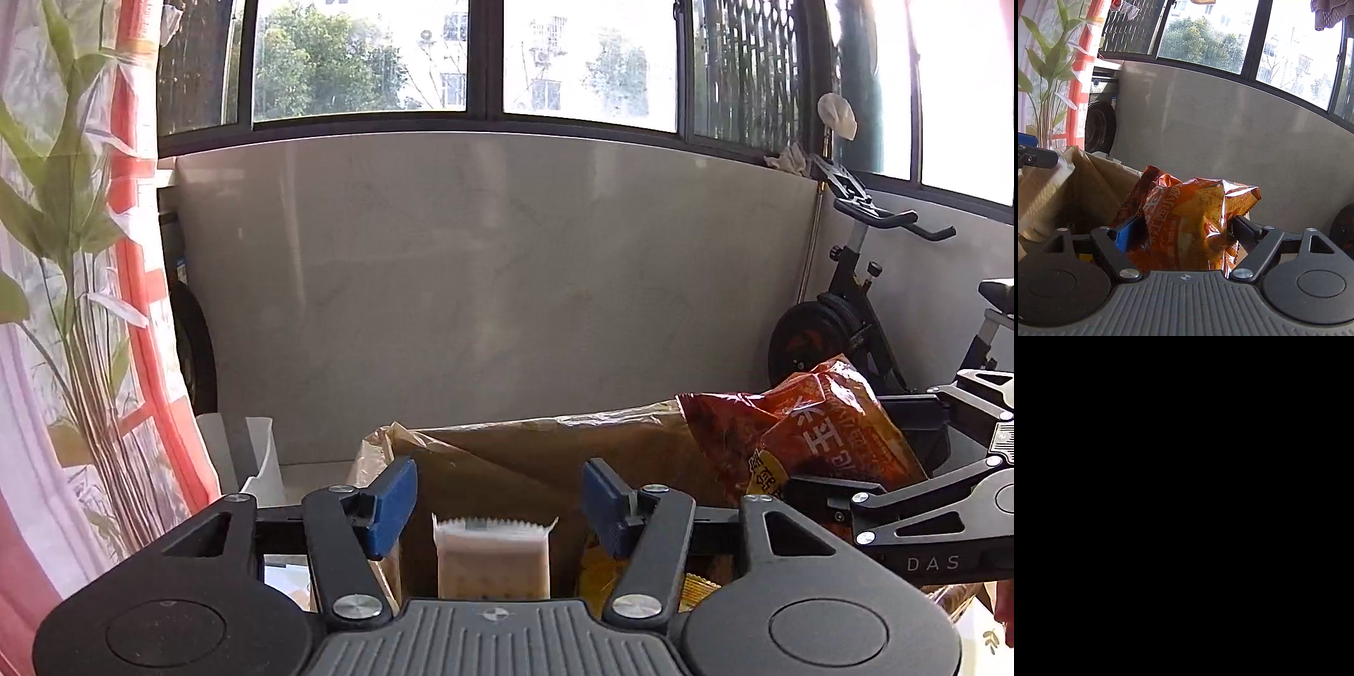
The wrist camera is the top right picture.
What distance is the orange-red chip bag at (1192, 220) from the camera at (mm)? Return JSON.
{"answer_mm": 113}

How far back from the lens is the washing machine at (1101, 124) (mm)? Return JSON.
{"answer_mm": 1210}

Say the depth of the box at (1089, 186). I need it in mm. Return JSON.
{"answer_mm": 287}

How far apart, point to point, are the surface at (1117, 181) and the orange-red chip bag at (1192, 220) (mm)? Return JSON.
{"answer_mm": 192}

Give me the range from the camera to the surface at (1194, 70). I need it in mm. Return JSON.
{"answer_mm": 1263}

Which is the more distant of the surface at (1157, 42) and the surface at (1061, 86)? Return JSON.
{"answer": "surface at (1157, 42)"}

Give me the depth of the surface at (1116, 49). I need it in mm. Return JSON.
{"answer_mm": 1376}

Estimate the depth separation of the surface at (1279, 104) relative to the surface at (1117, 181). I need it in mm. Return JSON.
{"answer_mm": 873}

